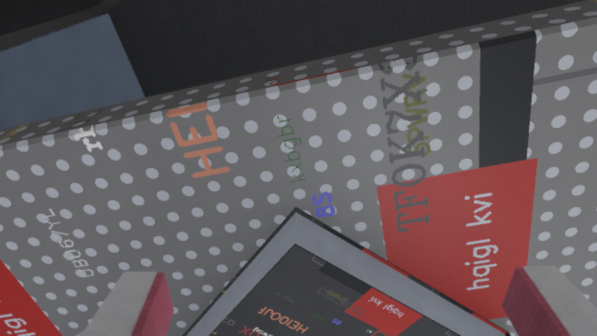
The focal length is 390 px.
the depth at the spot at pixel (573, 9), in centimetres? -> It's roughly 15.6 centimetres from the lens.
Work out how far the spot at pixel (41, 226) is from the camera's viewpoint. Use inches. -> Around 7.5 inches.
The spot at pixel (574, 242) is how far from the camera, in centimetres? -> The spot at pixel (574, 242) sits about 19.4 centimetres away.
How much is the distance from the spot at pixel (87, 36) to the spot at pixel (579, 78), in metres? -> approx 0.809 metres
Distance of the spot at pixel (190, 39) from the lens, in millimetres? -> The spot at pixel (190, 39) sits about 855 millimetres away.
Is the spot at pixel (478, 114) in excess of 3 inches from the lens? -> yes
